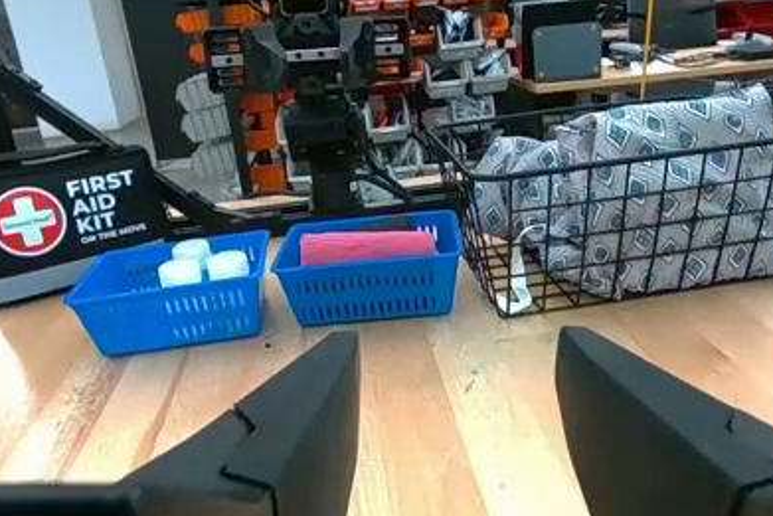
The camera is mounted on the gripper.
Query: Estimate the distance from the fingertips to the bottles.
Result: around 0.443 m
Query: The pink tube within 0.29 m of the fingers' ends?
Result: no
